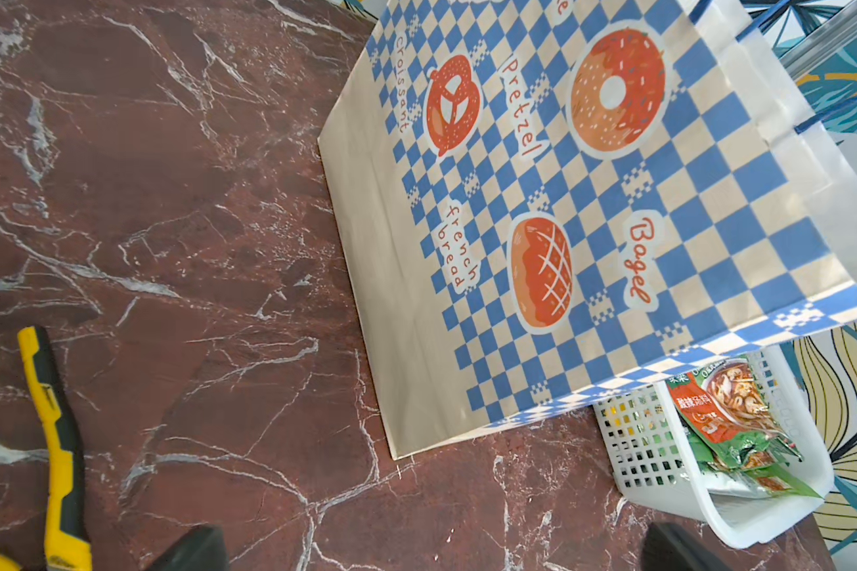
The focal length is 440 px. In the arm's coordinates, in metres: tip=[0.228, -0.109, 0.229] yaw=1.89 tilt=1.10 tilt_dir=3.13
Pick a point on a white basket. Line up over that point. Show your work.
White basket: at (641, 428)
Spot straight below the gripper: (225, 560)
Offset right in the image ≈ 0.318 m
Offset up in the image ≈ 0.098 m
Image right, in the arm's axes = (cos(yaw), sin(yaw)) = (cos(1.89), sin(1.89)) = (-0.314, 0.949)
Image up, in the arm's axes = (-sin(yaw), cos(yaw)) = (-0.949, -0.314)
Move = offset right · image right + offset up · image up = 0.318 · (-0.314, 0.949) + 0.098 · (-0.949, -0.314) = (-0.193, 0.271) m
Target = tip + move = (0.228, -0.109) + (-0.193, 0.271) = (0.035, 0.162) m
Length of the move = √((-0.193)² + 0.271²) = 0.333 m
Already lined up (within 0.02 m)? 0.333 ≥ 0.02, so no
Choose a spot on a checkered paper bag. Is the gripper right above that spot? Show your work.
Checkered paper bag: at (598, 223)
Spot straight below the gripper: (225, 560)
Offset right in the image ≈ 0.083 m
Offset up in the image ≈ 0.116 m
Image right, in the arm's axes = (cos(yaw), sin(yaw)) = (cos(1.89), sin(1.89)) = (-0.314, 0.949)
Image up, in the arm's axes = (-sin(yaw), cos(yaw)) = (-0.949, -0.314)
Move = offset right · image right + offset up · image up = 0.083 · (-0.314, 0.949) + 0.116 · (-0.949, -0.314) = (-0.136, 0.042) m
Target = tip + move = (0.228, -0.109) + (-0.136, 0.042) = (0.092, -0.067) m
Length of the move = √((-0.136)² + 0.042²) = 0.142 m
Lined up (within 0.02 m)? 0.142 ≥ 0.02, so no
